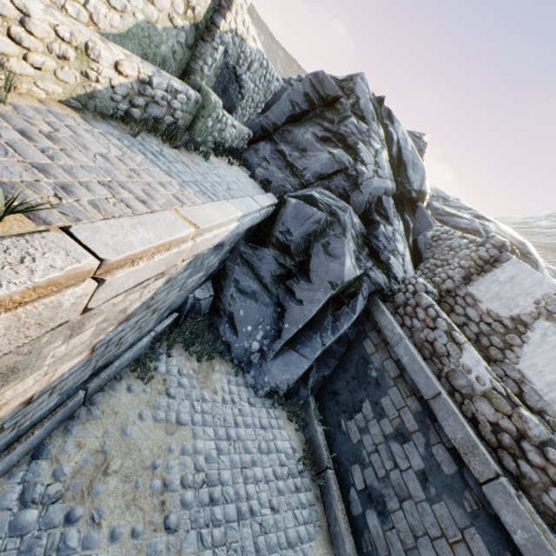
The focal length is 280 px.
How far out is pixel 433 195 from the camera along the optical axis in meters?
18.4

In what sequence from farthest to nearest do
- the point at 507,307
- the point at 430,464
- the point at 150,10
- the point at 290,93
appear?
the point at 290,93, the point at 507,307, the point at 430,464, the point at 150,10

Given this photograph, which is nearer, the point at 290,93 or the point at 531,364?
the point at 531,364

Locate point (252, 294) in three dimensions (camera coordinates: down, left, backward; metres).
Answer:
(0.41, 0.66, -7.11)

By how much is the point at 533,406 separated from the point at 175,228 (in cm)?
709

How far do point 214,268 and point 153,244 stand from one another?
172 inches

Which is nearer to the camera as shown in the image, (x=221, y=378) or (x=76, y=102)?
(x=76, y=102)

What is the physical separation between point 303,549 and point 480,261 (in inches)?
294

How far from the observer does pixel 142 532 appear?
3701 millimetres

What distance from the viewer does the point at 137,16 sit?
4547 mm

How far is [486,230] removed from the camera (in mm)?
15914

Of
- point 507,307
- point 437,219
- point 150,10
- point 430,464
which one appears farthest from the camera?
point 437,219

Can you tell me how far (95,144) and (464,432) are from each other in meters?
7.17

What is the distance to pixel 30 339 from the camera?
1.72 metres

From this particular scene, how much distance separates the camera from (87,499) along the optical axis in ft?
11.8

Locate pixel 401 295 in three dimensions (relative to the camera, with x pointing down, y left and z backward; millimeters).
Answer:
(489, -3401, -7637)

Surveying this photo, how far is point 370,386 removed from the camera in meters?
6.77

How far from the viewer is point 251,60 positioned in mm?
8211

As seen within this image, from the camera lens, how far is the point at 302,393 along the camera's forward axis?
749 cm

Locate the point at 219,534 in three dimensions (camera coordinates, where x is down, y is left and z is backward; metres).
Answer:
(3.92, 0.90, -4.25)

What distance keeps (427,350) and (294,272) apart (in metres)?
3.64

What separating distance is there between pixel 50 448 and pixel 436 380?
6.68m

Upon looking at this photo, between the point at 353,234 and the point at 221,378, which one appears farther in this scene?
the point at 353,234
